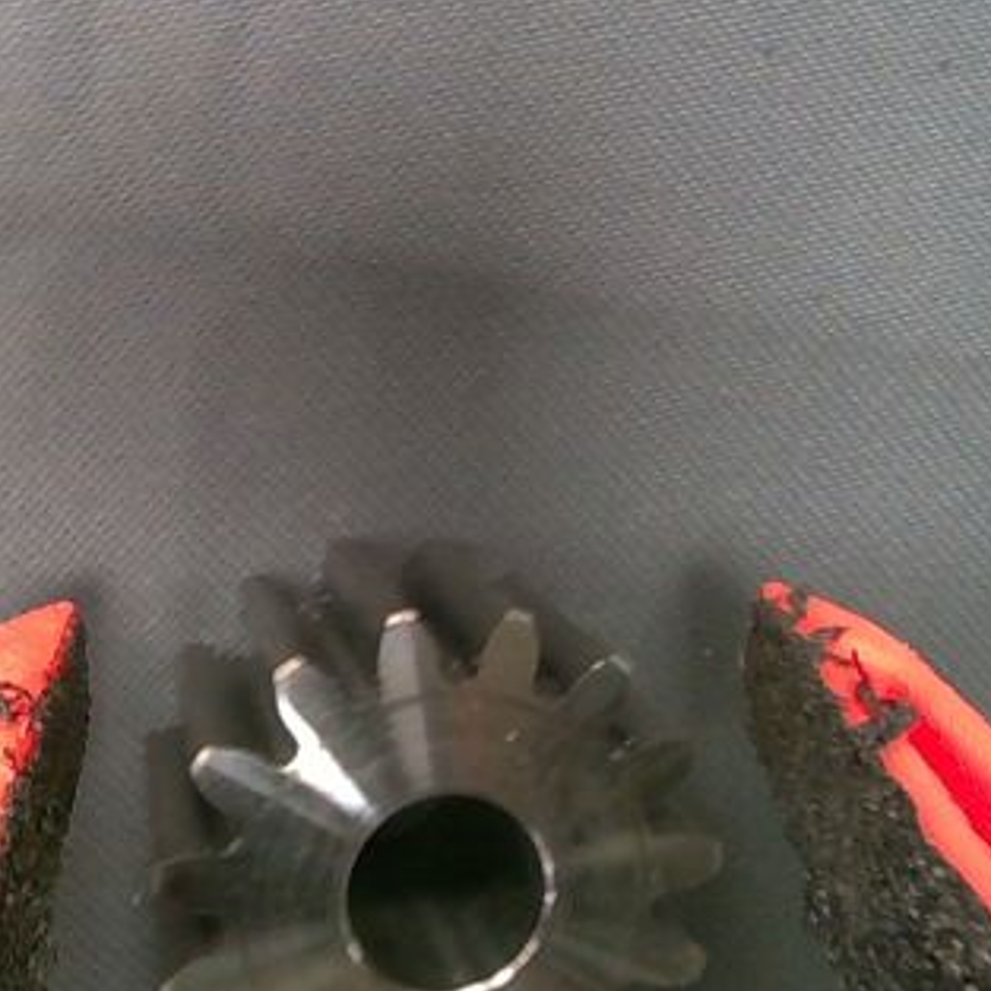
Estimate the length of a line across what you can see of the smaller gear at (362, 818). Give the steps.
True size ≈ 4.0 cm
Endpoints: (153, 818), (666, 818)
Size in pixels = 666 − 153 = 513 px
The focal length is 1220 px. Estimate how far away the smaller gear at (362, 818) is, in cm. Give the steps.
Depth = focal length × true size ÷ size in pixels = 1220 × 4.0 ÷ 513 = 9.5 cm
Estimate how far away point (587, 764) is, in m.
0.092
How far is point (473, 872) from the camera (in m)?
0.090
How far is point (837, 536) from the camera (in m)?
0.128
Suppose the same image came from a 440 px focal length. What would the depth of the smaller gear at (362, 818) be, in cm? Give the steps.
Depth = focal length × true size ÷ size in pixels = 440 × 4.0 ÷ 513 = 3.4 cm
